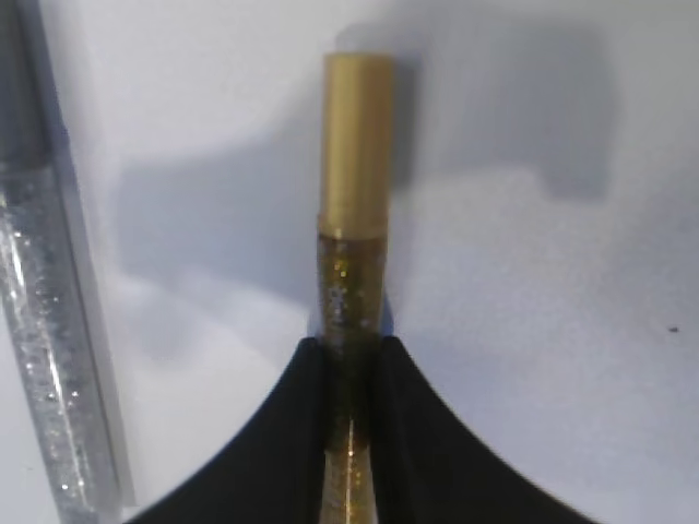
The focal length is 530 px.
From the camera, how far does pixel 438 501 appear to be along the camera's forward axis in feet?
0.206

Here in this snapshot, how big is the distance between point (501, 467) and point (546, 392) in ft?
0.184

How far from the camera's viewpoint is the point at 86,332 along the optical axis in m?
0.121

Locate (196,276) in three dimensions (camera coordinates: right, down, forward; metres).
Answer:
(-0.034, 0.008, 0.118)

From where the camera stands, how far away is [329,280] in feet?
0.341

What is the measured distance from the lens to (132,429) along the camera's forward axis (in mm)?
135

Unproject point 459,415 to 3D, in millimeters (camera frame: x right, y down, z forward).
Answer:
(25, 41, 126)

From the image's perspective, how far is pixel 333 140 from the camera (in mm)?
95

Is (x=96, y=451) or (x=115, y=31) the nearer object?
(x=115, y=31)

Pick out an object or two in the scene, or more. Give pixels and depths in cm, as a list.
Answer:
- gold glitter glue [355, 141]: 9.4 cm

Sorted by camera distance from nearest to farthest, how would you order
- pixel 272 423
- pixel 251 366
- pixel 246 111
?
pixel 272 423 < pixel 246 111 < pixel 251 366

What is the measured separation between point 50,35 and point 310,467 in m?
0.092

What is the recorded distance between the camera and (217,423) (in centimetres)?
13.2

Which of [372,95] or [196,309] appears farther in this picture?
[196,309]

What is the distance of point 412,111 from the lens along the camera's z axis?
0.102 meters

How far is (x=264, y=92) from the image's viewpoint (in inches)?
4.06

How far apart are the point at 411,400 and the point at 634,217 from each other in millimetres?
58
